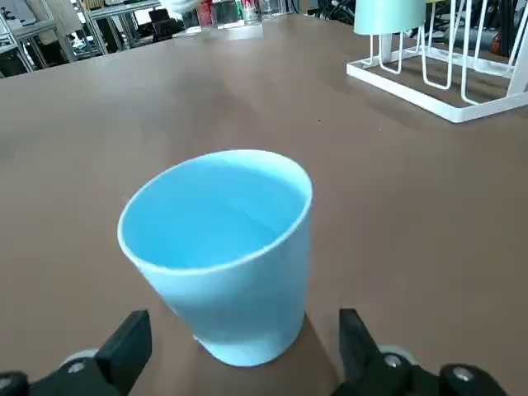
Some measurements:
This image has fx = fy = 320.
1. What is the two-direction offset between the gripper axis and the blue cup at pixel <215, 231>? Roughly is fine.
left: 0.02 meters / up: 0.04 meters
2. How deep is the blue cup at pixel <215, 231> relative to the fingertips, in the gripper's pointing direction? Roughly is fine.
0.02 meters
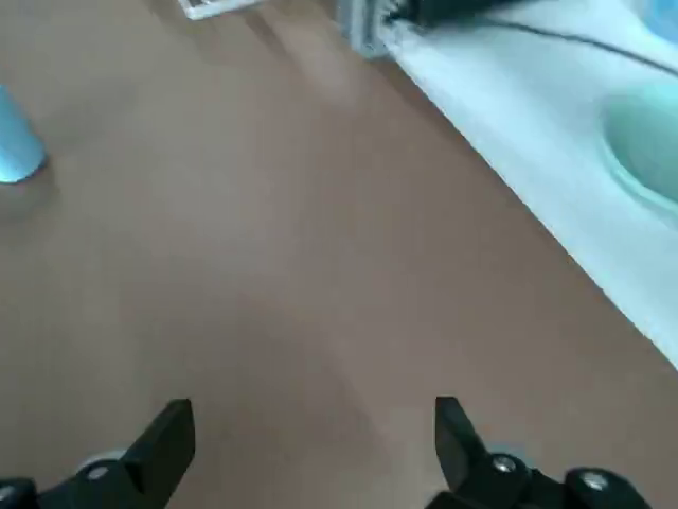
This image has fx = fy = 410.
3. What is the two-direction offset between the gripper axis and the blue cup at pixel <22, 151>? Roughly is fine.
left: 0.31 meters / up: 0.13 meters
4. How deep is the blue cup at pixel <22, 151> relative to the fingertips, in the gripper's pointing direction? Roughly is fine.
0.26 meters
